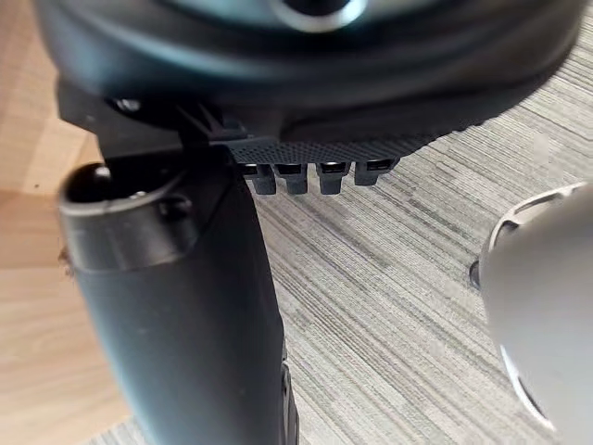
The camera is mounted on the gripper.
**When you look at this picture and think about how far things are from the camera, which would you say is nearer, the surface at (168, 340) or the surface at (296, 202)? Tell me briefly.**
Looks like the surface at (168, 340).

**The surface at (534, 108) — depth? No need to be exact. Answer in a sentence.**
It's 484mm away.

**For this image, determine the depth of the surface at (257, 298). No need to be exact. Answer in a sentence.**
It's 63mm away.

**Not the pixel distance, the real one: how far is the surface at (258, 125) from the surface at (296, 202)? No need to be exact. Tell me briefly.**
approx 615mm

